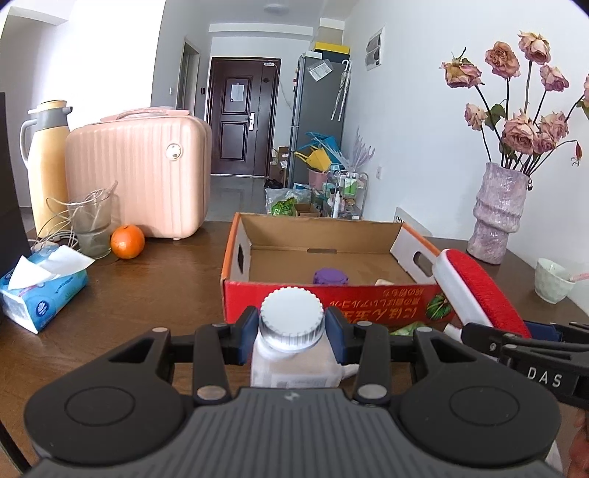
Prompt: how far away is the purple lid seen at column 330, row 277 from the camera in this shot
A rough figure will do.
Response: 41 centimetres

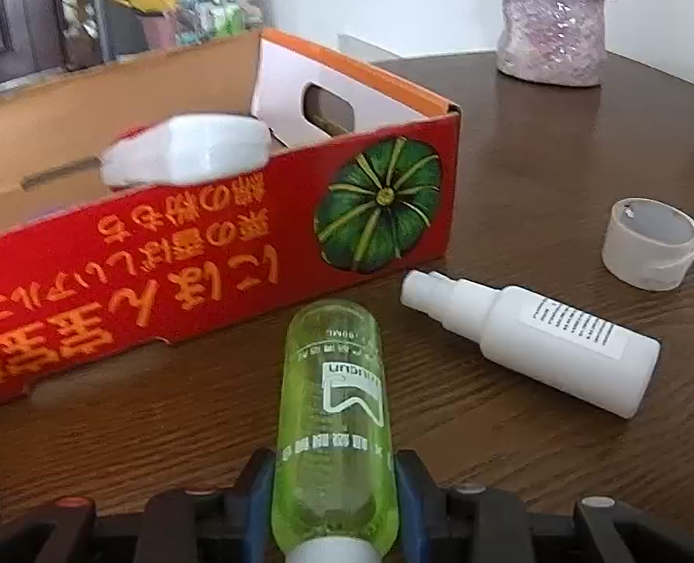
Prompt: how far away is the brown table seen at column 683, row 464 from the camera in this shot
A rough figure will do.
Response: 17 centimetres

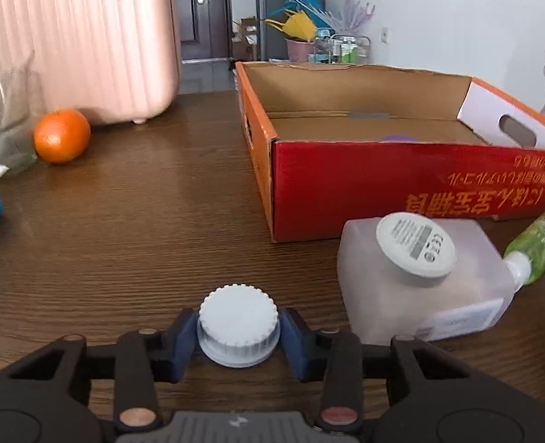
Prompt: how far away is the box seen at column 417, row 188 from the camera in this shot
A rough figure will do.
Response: 21 centimetres

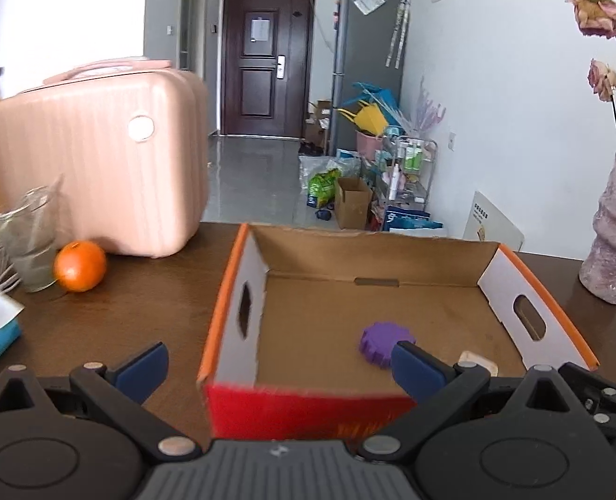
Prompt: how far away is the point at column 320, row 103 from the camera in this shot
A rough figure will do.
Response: 391 centimetres

